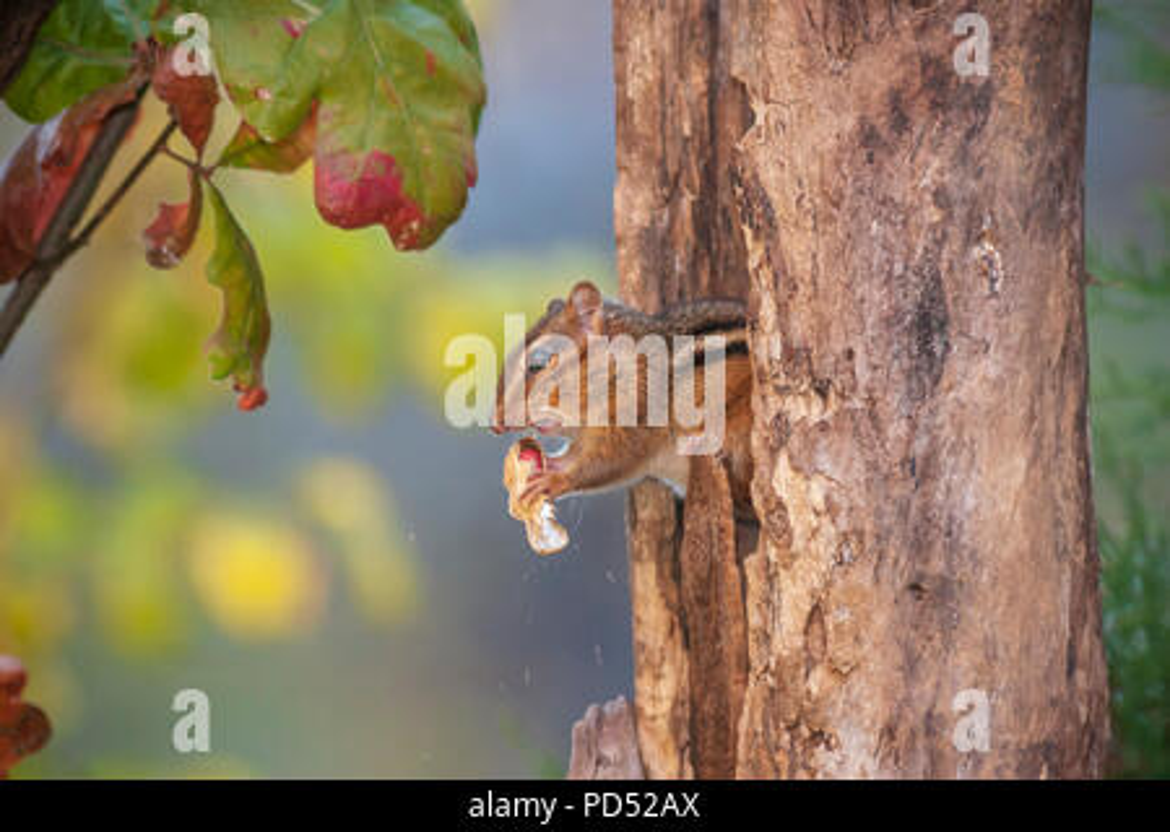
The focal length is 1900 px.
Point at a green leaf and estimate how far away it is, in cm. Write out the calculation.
Location: (237, 308)
Endpoints: (214, 185), (250, 409)
Size in the image = sqrt((250 - 214)^2 + (409 - 185)^2) = 227 px
Actual size: about 6.0 cm
Depth = focal length * actual size / size in the image = 1900 * 6.0 / 227 = 50.2 cm
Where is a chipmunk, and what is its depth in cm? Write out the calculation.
Location: (648, 388)
Endpoints: (497, 396), (750, 393)
Size in the image = sqrt((750 - 497)^2 + (396 - 393)^2) = 253 px
Actual size: about 6.8 cm
Depth = focal length * actual size / size in the image = 1900 * 6.8 / 253 = 51.1 cm
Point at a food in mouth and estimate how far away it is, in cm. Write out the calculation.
Location: (534, 505)
Endpoints: (516, 443), (549, 552)
Size in the image = sqrt((549 - 516)^2 + (552 - 443)^2) = 114 px
Actual size: about 3.1 cm
Depth = focal length * actual size / size in the image = 1900 * 3.1 / 114 = 51.7 cm
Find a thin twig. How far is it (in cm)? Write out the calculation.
Location: (120, 191)
Endpoints: (63, 258), (175, 123)
Size in the image = sqrt((175 - 63)^2 + (258 - 123)^2) = 175 px
Actual size: about 4.7 cm
Depth = focal length * actual size / size in the image = 1900 * 4.7 / 175 = 51.0 cm
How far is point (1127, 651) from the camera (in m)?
0.621
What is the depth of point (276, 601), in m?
0.680
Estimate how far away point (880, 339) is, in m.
0.450
